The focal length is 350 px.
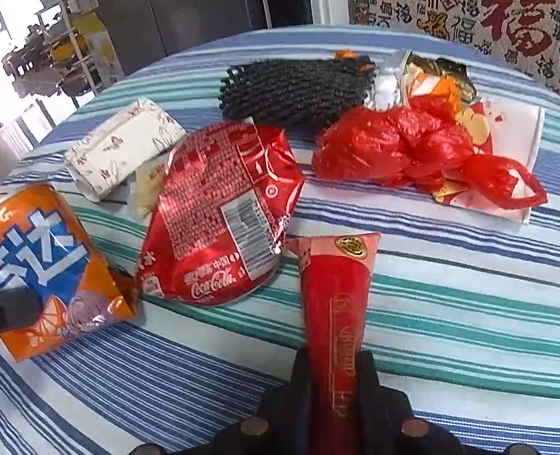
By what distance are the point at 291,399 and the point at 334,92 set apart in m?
0.18

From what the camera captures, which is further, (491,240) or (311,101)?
(311,101)

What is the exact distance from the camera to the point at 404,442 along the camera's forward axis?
0.07 metres

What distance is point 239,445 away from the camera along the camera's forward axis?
0.222 feet

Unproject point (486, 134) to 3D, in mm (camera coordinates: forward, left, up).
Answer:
(163, -109, 54)

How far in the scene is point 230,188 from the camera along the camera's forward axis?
0.15 m

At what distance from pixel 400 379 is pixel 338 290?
0.04 meters

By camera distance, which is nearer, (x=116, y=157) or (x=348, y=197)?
(x=348, y=197)

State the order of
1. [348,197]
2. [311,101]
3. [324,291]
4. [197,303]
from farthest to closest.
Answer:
[311,101] → [348,197] → [197,303] → [324,291]

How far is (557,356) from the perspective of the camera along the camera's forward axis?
0.11 m

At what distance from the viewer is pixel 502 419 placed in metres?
0.10

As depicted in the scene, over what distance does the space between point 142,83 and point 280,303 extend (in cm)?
34.3

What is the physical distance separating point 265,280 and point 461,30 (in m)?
0.53

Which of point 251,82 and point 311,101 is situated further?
point 251,82

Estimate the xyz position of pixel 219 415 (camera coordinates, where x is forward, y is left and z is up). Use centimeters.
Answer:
(12.3, 2.6, -7.3)

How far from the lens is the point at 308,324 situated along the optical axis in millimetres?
120

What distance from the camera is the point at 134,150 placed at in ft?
0.71

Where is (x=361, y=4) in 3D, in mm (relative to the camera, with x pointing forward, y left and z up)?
(524, -127, 402)

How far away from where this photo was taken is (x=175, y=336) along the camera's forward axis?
0.492 ft

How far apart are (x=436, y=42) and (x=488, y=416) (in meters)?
0.38

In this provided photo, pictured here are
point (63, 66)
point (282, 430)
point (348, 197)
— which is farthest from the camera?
point (63, 66)

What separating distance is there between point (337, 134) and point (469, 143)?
0.07 metres

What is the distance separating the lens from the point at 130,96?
351 mm
